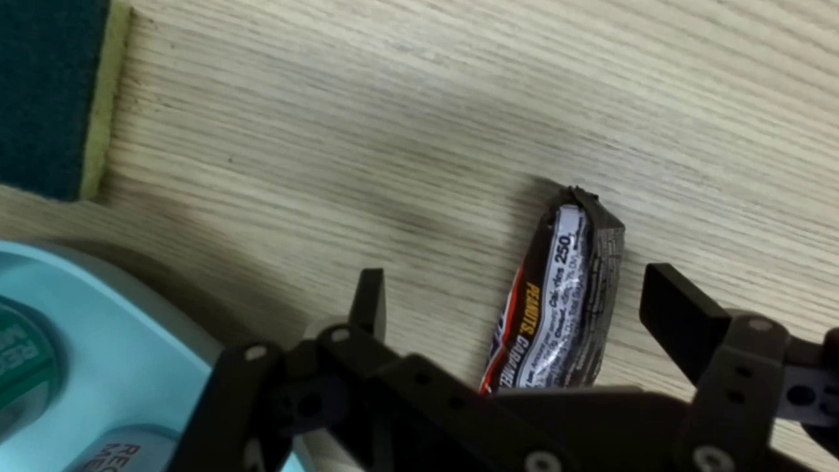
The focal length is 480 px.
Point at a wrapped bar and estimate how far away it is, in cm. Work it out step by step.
Location: (557, 304)
Edges: (512, 286), (613, 311)
Span in pixels = sqrt((613 - 512)**2 + (311 - 286)**2) = 104 px
Physical span ~ 3.4 cm
Distance = focal length * physical span / span in pixels = 480 * 3.4 / 104 = 15.7 cm
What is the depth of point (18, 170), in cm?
15.6
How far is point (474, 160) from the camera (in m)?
0.165
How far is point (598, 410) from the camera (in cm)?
9.3
